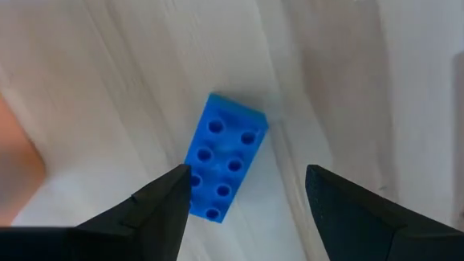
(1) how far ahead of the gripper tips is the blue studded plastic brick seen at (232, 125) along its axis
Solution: about 3.0 centimetres
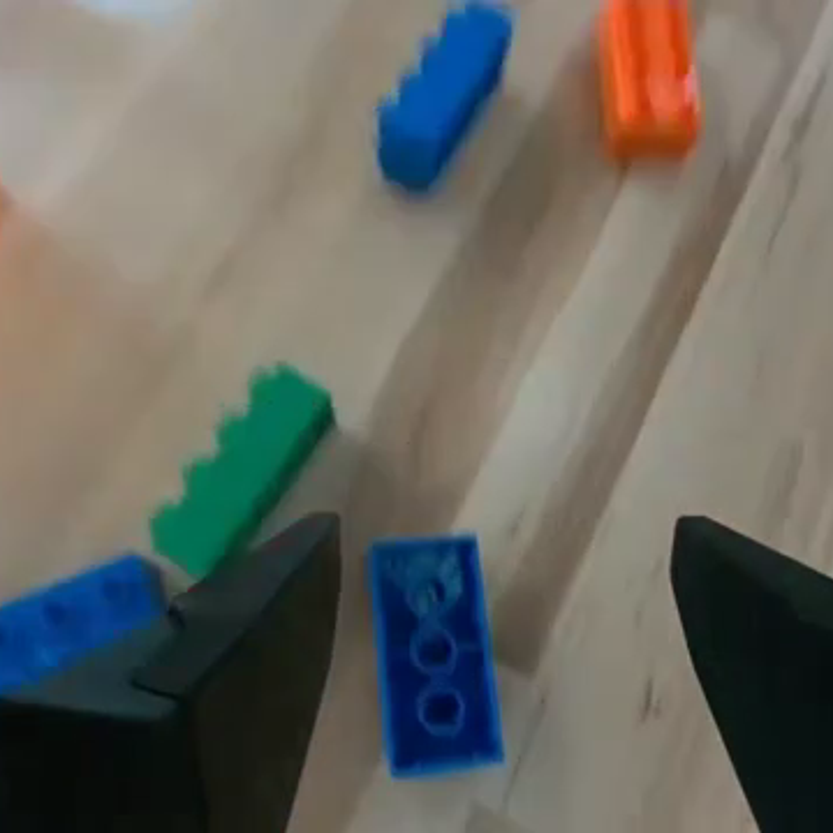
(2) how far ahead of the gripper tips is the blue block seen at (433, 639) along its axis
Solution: about 8.9 centimetres
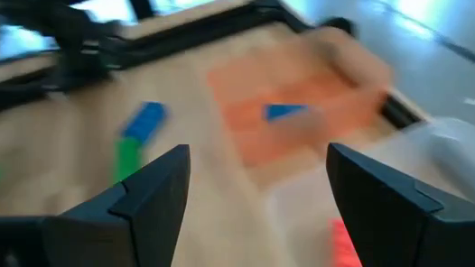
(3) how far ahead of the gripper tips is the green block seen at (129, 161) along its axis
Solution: about 18.3 centimetres
